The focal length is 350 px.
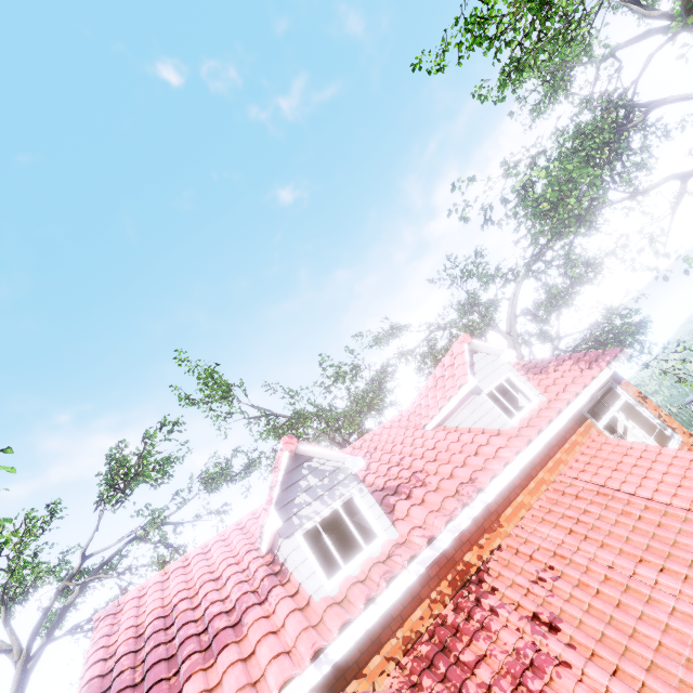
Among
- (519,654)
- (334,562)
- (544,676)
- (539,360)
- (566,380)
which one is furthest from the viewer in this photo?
(334,562)

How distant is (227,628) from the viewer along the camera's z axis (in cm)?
623

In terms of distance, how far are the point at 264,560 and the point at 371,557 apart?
2.96 meters

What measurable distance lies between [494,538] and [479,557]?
55 centimetres

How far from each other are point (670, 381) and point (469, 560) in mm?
33323

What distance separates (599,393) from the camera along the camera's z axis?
10508 millimetres

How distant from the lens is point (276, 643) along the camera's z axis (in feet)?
17.8

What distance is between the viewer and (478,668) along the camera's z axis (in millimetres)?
5262

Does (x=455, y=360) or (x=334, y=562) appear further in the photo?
(x=334, y=562)

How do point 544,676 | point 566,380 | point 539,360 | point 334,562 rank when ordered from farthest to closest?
point 334,562, point 539,360, point 566,380, point 544,676

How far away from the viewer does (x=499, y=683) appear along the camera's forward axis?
5.00m

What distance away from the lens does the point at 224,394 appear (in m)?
19.1

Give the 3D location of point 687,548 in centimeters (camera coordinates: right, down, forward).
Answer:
(591, 350, 601)

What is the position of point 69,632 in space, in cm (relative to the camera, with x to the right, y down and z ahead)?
(-1151, 1192, 1442)

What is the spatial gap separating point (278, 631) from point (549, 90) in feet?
81.2

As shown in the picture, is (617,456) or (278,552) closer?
(278,552)

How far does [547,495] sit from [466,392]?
2952 millimetres

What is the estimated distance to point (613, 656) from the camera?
4.88 m

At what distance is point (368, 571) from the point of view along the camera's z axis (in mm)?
6148

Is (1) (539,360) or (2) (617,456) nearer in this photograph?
(2) (617,456)

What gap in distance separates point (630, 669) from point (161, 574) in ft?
33.6

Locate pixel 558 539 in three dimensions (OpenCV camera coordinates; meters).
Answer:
(4.22, 3.85, 6.91)

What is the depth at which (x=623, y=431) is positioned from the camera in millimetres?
11773
